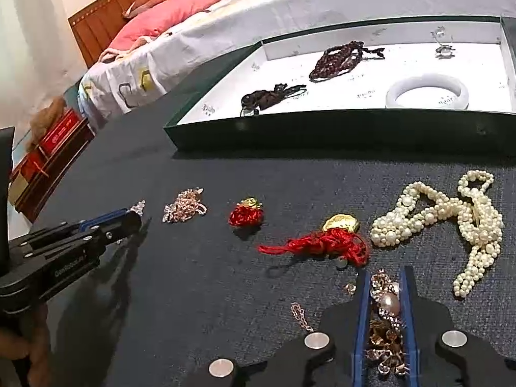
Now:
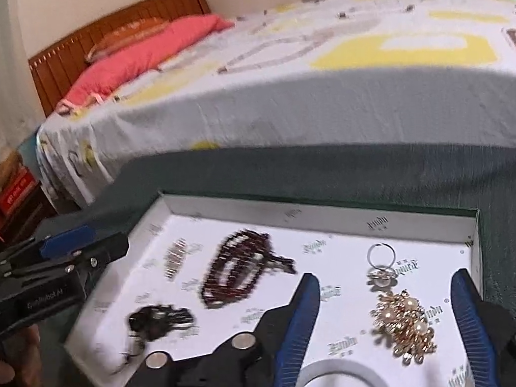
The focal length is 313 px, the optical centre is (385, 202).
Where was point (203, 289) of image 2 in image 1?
[310, 75]
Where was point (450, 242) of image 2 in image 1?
[485, 42]
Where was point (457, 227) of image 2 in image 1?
[490, 30]
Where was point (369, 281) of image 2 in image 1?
[437, 56]
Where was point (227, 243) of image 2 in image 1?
[328, 53]
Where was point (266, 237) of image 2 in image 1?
[360, 43]
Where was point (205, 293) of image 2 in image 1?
[312, 77]
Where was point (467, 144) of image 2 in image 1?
[492, 16]
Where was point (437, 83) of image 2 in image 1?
out of view
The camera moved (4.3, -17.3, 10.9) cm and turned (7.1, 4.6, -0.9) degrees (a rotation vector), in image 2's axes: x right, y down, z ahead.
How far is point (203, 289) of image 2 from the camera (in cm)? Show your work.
Same point in image 1: (310, 75)
Lens distortion: too large to triangulate
Depth by eye ~ 21.9 cm
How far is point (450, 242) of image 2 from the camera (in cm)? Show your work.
Same point in image 1: (485, 42)
Lens distortion: too large to triangulate
Depth by eye ~ 23.6 cm
